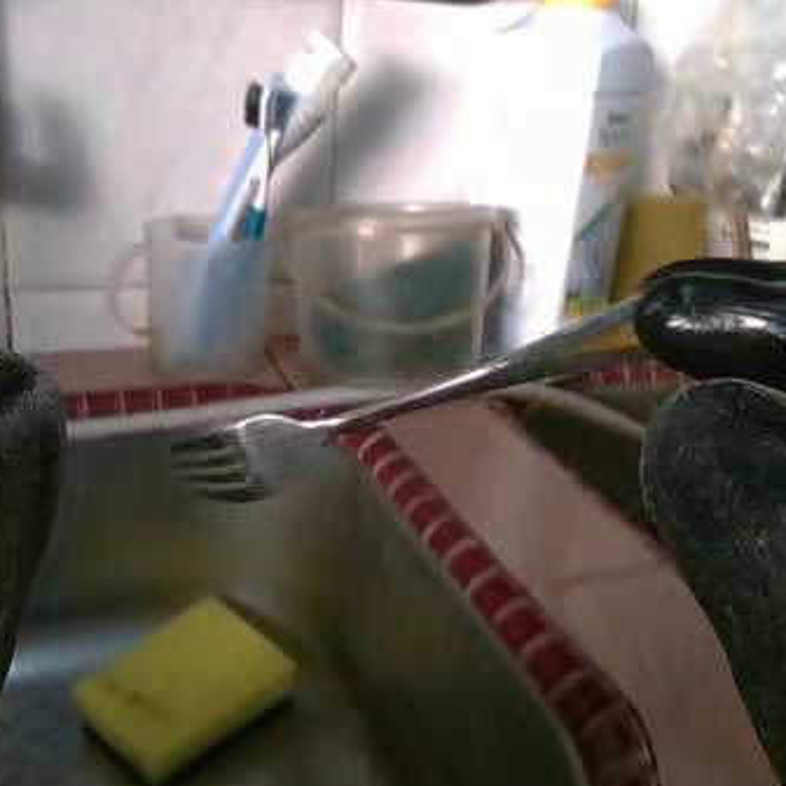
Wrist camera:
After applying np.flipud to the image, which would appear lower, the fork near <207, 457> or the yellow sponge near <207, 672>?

the fork

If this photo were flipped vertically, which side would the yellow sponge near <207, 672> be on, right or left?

left

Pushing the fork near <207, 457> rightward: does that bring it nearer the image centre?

yes

